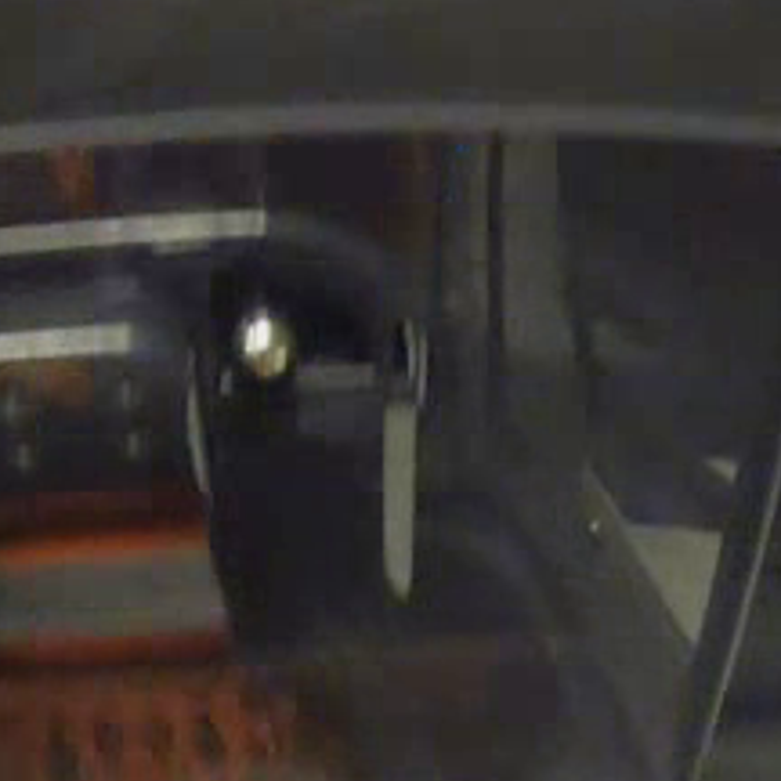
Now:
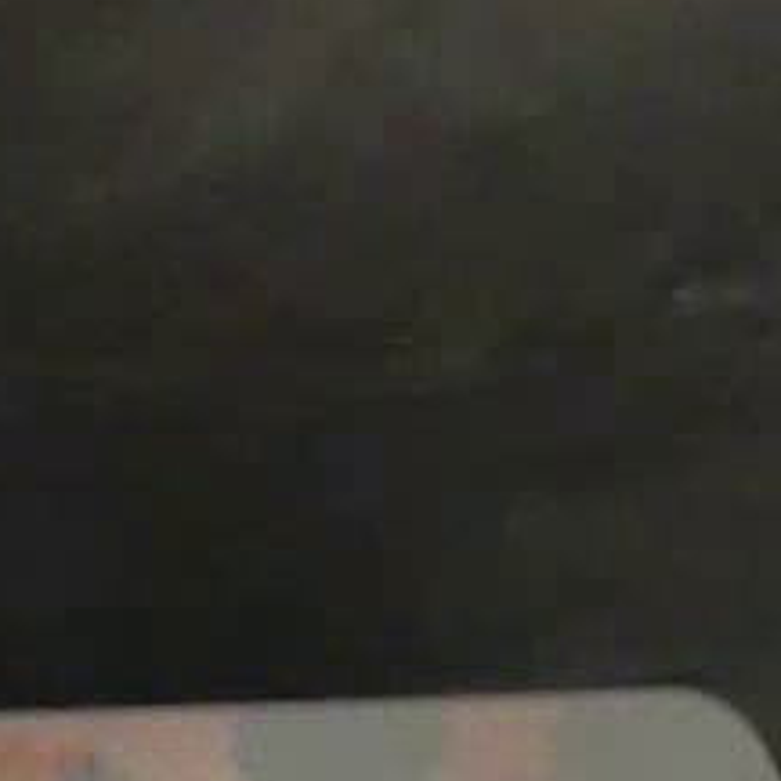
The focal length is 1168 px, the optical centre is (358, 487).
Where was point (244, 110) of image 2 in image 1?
[129, 15]
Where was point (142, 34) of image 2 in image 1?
out of view
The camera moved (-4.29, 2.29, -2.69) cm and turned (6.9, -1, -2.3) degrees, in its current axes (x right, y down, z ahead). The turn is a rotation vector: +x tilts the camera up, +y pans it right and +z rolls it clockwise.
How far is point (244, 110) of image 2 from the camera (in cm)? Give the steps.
In image 1: (129, 15)
Lens distortion: too large to triangulate
Estimated depth ≈ 71.4 cm
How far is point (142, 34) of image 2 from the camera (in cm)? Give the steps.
In image 1: out of view, so can't triangulate
Estimated depth ≈ 67.5 cm
